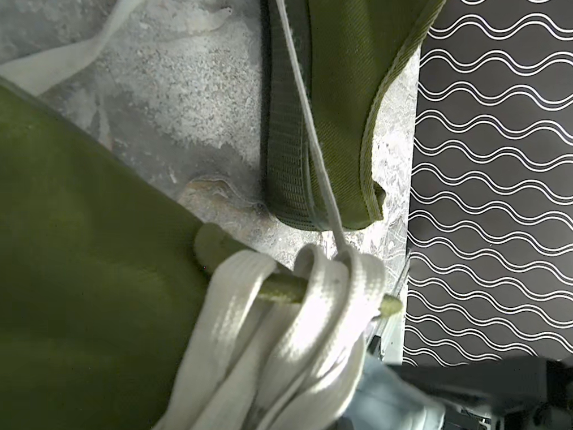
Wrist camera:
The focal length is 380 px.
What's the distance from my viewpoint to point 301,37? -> 6.7 in
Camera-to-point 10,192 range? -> 3.6 in
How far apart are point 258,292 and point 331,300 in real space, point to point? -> 0.7 in
